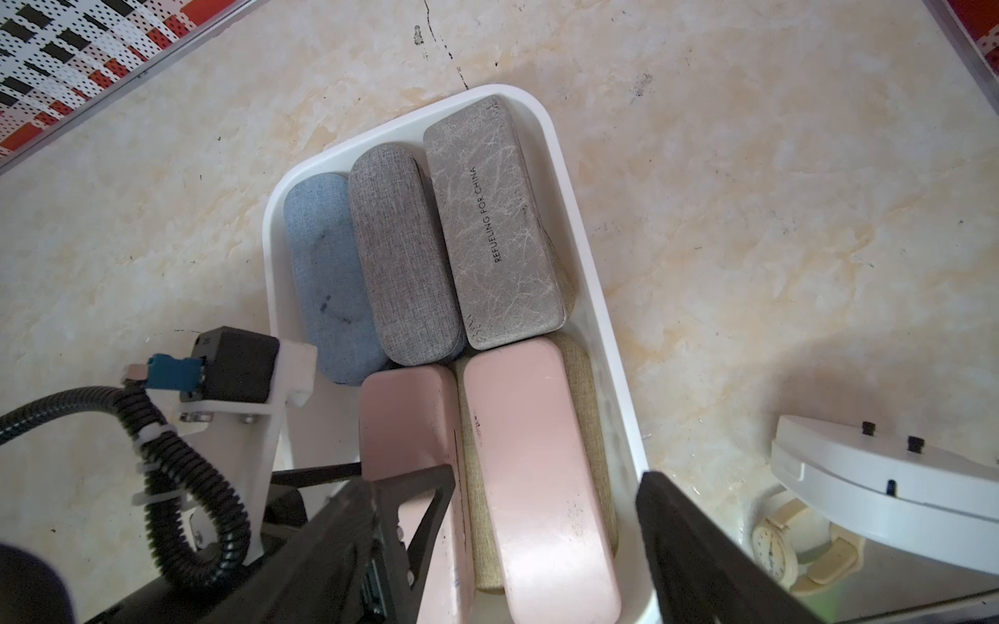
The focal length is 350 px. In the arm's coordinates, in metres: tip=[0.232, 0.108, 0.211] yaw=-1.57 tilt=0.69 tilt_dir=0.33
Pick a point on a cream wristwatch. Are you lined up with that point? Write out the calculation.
Cream wristwatch: pixel (773, 545)
Going straight down, the gripper lands at: (557, 431)
Gap right in the picture ≈ 0.135 m
Gap up in the picture ≈ -0.069 m
Picture right, in the arm's axes = (cos(yaw), sin(yaw)) = (cos(-1.57), sin(-1.57)) = (0.001, -1.000)
Picture up, in the arm's axes = (-sin(yaw), cos(yaw)) = (1.000, 0.001)
Move = gap right * picture right + gap up * picture up = 0.135 * (0.001, -1.000) + (-0.069) * (1.000, 0.001) = (-0.069, -0.135) m
New position = tip + move = (0.232, 0.108) + (-0.069, -0.135) = (0.163, -0.027) m
Length of the move = sqrt((-0.069)^2 + (-0.135)^2) = 0.152 m
Lined up (within 0.02 m)? 0.152 >= 0.02, so no
